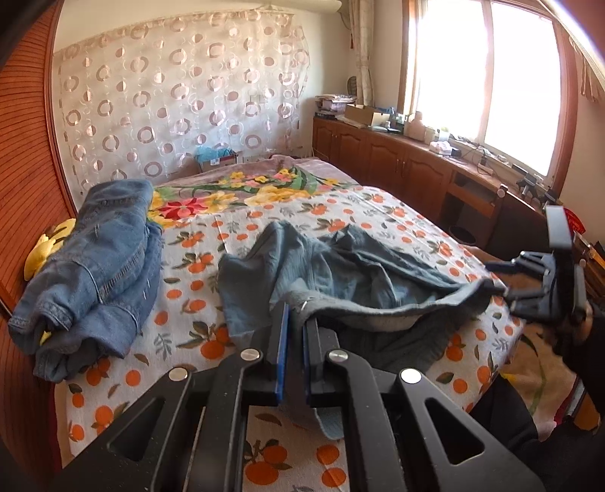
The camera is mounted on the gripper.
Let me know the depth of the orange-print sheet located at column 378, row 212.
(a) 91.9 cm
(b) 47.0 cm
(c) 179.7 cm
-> (b) 47.0 cm
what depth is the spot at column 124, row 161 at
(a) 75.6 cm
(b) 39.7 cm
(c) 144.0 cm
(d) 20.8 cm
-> (c) 144.0 cm
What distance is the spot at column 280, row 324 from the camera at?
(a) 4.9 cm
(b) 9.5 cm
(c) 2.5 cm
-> (b) 9.5 cm
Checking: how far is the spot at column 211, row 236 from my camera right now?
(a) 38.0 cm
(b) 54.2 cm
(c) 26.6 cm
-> (a) 38.0 cm
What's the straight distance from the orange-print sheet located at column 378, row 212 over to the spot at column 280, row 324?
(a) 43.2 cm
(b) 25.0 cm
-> (a) 43.2 cm
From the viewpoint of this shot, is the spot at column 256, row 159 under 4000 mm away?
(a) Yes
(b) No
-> (a) Yes
